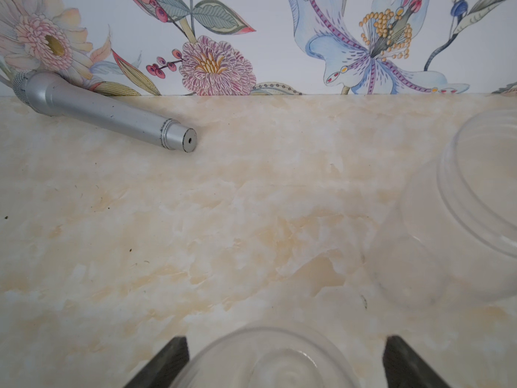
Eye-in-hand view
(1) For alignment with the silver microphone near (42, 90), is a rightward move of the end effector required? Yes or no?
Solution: No
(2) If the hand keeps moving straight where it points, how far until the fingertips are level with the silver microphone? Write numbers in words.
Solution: Twenty-five centimetres
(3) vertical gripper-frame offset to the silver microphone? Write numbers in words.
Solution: Up by eight centimetres
